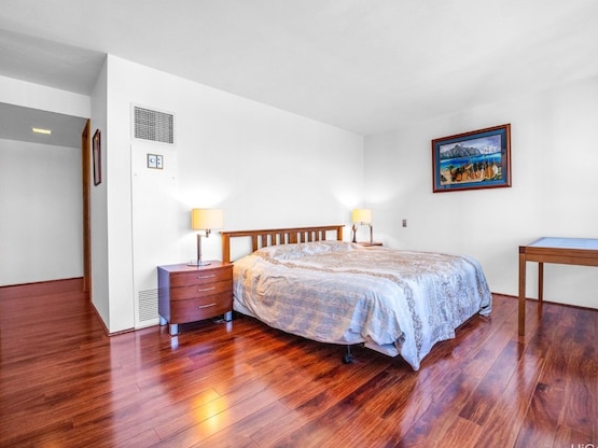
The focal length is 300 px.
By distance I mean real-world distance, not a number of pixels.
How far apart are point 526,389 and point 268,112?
3839 mm

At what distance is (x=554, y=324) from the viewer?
9.03 ft

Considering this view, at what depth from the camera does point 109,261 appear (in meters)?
2.86

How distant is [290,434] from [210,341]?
1.36m

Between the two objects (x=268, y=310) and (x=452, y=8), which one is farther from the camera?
(x=268, y=310)

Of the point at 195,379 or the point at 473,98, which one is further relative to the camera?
the point at 473,98

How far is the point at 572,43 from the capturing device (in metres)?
2.48

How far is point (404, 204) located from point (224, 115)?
3065 millimetres

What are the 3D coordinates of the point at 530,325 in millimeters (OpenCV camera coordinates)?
(2233, 979, 2756)

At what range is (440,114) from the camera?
14.1 ft

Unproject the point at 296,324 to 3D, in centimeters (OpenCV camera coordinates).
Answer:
(-1, 82, 244)

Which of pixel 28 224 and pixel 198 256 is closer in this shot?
pixel 198 256

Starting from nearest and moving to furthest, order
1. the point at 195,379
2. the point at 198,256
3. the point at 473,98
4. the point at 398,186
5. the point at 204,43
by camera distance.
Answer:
the point at 195,379 → the point at 204,43 → the point at 198,256 → the point at 473,98 → the point at 398,186

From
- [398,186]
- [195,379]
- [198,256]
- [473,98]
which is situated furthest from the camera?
[398,186]

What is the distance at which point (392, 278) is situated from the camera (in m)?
2.23

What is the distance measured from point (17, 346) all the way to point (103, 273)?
816mm

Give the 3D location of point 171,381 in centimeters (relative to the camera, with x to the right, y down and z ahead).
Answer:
(-82, 103, 200)

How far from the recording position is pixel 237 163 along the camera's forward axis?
3727 mm

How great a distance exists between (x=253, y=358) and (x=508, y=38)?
3.29 m

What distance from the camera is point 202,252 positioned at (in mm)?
3390

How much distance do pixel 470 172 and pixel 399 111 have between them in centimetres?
132

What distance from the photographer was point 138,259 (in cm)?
299

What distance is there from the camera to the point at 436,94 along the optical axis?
357 centimetres
